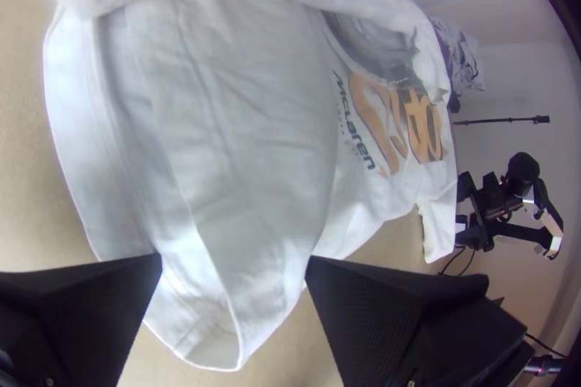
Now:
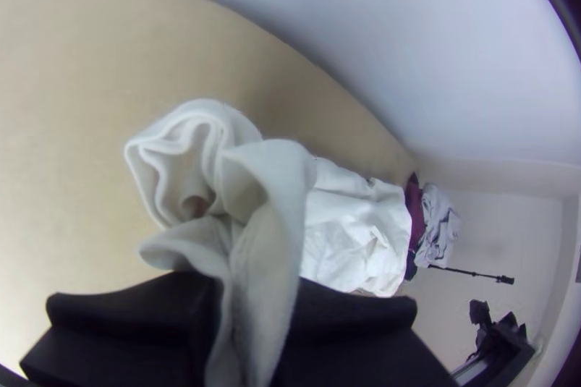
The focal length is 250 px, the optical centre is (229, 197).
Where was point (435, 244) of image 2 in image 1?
[465, 64]
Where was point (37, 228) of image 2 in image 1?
out of view
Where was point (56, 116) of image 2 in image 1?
out of view
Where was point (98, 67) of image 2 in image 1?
out of view
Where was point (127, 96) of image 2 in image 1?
out of view
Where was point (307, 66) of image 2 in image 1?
out of view
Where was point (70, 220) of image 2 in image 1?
out of view
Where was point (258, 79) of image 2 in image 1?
out of view
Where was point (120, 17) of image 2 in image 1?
out of view
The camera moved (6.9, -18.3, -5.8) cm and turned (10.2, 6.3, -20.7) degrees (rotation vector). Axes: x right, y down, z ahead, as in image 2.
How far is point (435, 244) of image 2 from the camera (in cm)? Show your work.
Match in image 1: (465, 64)
Lens distortion: too large to triangulate
Depth by eye ≈ 52.8 cm
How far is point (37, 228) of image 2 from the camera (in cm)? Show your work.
Match in image 1: out of view, so can't triangulate
Depth by eye ≈ 14.1 cm
